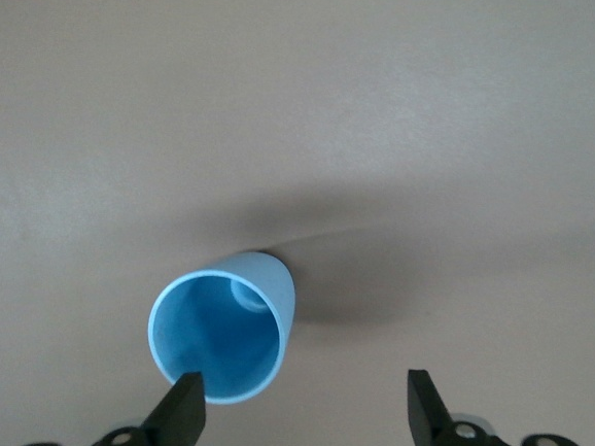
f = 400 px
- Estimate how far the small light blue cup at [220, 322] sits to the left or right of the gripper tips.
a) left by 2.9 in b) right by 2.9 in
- a
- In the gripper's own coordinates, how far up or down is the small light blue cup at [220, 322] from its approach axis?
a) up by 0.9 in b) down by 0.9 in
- b
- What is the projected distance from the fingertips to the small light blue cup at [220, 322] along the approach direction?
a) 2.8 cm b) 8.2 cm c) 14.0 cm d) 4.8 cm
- c
